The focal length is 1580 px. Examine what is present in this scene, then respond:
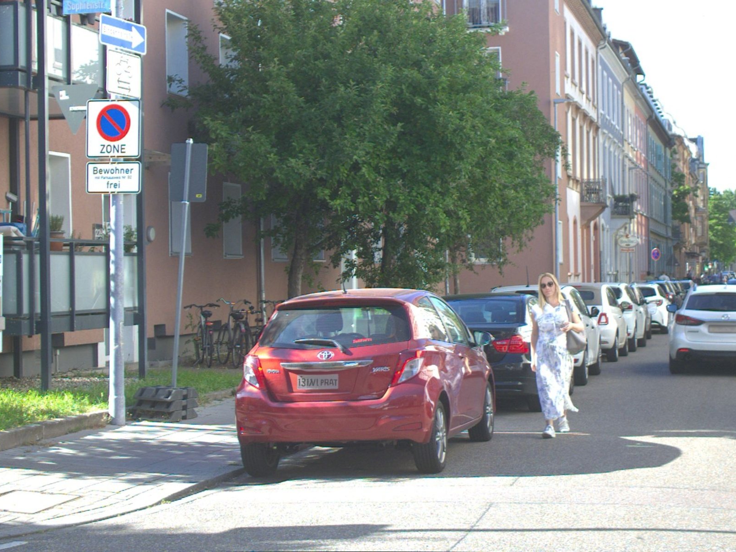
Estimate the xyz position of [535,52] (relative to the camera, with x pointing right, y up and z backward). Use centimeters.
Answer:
(543, 719, -5110)

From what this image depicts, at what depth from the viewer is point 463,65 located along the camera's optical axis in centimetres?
2684

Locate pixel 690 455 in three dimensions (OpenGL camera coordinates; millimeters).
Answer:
(2791, -1542, -13721)

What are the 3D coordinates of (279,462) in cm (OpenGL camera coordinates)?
(-74, -155, -1319)

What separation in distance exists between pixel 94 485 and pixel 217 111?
1480 centimetres

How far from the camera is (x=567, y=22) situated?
52.0m

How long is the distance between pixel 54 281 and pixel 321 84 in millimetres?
9088

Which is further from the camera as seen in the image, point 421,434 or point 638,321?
point 638,321

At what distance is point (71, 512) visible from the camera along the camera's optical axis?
10989mm

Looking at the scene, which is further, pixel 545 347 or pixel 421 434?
pixel 545 347

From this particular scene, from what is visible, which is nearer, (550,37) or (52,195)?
(52,195)

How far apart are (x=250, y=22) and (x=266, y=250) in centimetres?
731

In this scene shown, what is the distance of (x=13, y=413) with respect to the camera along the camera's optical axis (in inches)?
587

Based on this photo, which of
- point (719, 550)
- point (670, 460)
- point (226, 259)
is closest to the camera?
point (719, 550)

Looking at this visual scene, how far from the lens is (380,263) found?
34.5m

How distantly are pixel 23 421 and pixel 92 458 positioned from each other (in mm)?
1194

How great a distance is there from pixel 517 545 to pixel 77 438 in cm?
673

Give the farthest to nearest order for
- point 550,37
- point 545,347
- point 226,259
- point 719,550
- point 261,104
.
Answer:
point 550,37 > point 226,259 > point 261,104 > point 545,347 > point 719,550

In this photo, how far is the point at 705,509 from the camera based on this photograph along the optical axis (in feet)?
34.7

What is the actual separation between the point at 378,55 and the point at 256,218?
12.1ft

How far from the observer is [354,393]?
12.5 meters

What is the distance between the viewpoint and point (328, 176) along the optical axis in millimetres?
24785

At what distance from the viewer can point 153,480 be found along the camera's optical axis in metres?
12.5
